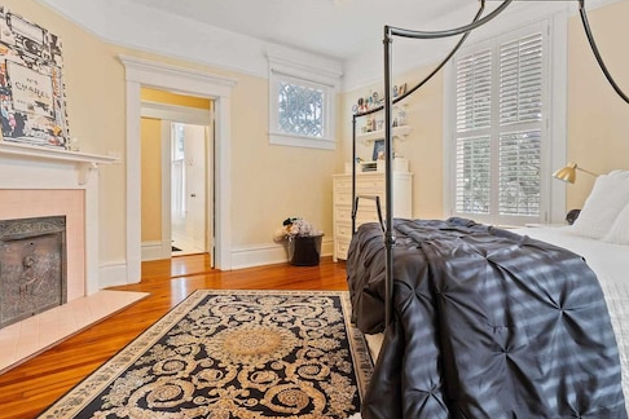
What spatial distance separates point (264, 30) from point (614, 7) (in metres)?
3.18

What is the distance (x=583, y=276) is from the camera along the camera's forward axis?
1177 millimetres

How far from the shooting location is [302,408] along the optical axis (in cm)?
154

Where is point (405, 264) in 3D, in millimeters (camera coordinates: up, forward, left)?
(-164, 1119, -273)

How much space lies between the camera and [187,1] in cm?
343

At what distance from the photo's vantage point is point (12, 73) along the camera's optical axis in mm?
2372

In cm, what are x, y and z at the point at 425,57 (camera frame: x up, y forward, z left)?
(174, 412, -125)

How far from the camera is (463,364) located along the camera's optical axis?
1.02 metres

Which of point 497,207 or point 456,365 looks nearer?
point 456,365

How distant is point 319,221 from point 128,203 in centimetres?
252

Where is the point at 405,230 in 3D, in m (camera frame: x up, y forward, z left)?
(-0.10, 1.82, -0.45)

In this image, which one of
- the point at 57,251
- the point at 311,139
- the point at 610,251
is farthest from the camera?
the point at 311,139

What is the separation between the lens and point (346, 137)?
527 centimetres

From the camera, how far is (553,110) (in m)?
3.12

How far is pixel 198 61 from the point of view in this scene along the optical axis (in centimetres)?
394

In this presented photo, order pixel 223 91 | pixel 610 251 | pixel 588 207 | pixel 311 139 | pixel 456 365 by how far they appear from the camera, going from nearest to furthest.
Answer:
1. pixel 456 365
2. pixel 610 251
3. pixel 588 207
4. pixel 223 91
5. pixel 311 139

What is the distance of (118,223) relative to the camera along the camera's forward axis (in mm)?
3506

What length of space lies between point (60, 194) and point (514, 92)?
406 cm

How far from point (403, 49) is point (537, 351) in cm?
409

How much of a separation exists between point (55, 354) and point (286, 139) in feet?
11.3

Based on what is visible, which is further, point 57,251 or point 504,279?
point 57,251

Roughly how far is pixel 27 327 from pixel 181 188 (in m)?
4.53

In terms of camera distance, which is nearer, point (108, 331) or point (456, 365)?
point (456, 365)
